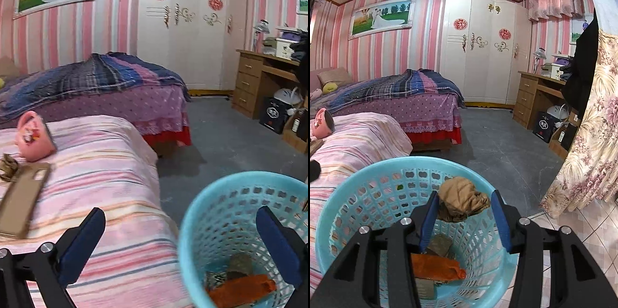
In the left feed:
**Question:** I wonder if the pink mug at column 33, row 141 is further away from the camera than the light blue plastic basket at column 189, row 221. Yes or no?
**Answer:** Yes

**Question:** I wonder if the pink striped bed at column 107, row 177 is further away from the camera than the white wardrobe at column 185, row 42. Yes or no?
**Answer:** No

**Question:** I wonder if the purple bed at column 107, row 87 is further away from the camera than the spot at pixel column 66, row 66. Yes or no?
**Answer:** No

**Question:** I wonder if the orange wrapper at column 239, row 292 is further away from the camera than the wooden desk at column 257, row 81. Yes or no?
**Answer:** No

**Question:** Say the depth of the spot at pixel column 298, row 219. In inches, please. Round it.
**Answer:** 9 in

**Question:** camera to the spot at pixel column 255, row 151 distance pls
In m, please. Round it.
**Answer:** 1.24 m

